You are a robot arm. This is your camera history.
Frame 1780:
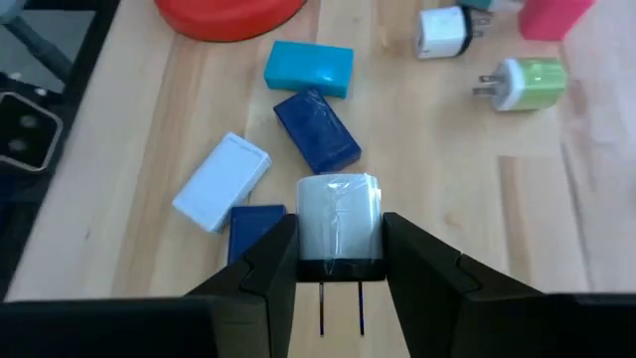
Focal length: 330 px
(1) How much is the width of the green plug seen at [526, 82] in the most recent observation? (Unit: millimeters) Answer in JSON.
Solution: {"answer_mm": 33}
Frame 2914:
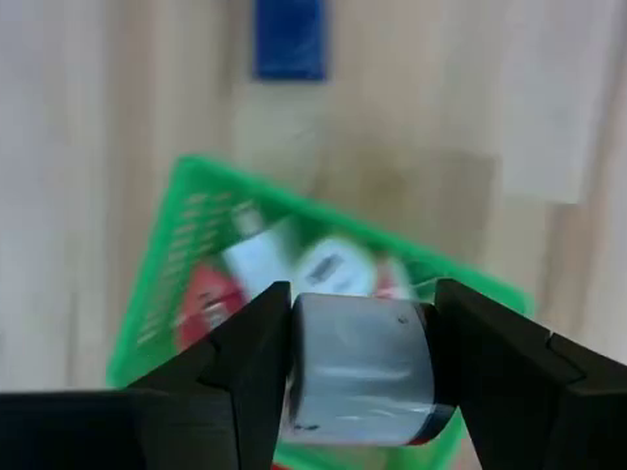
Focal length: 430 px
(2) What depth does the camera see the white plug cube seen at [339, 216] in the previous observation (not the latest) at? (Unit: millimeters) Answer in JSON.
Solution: {"answer_mm": 100}
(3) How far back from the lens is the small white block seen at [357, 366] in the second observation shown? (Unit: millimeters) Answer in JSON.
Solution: {"answer_mm": 87}
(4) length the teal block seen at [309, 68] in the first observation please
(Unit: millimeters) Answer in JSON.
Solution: {"answer_mm": 64}
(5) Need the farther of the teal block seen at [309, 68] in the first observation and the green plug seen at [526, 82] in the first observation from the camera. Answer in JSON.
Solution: {"answer": "teal block"}
